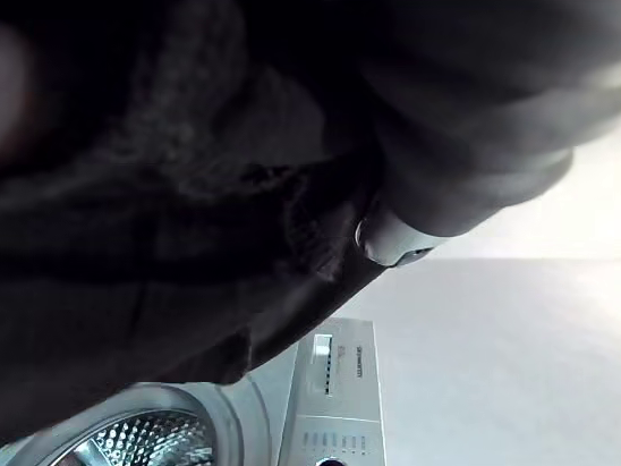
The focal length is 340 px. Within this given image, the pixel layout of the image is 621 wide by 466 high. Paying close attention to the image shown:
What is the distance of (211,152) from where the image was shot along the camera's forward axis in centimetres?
6.2

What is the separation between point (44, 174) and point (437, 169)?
0.066 m

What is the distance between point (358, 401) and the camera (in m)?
0.397

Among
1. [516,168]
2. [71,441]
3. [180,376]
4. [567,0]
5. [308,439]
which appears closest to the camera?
[567,0]

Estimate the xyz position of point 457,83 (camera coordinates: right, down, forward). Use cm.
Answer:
(2.3, -2.3, 5.1)

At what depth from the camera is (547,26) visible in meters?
0.042

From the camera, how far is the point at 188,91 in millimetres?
55

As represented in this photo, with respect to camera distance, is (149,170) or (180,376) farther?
(180,376)

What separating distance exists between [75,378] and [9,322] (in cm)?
1.6

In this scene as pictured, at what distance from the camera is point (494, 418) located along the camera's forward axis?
612 millimetres

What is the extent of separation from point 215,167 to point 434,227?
0.051 metres

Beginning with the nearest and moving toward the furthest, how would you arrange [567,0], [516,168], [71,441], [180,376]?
[567,0], [516,168], [180,376], [71,441]

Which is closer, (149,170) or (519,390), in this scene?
(149,170)

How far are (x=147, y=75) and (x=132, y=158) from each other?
0.013 metres

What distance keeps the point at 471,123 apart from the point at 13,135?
68mm

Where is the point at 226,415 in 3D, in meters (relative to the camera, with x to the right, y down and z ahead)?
(-0.105, 0.230, 0.442)

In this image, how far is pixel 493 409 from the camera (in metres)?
0.627

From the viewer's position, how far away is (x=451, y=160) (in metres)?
0.063

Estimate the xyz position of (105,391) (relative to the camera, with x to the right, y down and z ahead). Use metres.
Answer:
(-0.042, 0.033, 0.074)

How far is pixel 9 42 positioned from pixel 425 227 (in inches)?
3.08

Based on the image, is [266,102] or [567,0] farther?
[266,102]

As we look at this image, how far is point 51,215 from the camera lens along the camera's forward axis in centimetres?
5.7

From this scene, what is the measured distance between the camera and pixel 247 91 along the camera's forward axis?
6.0 centimetres
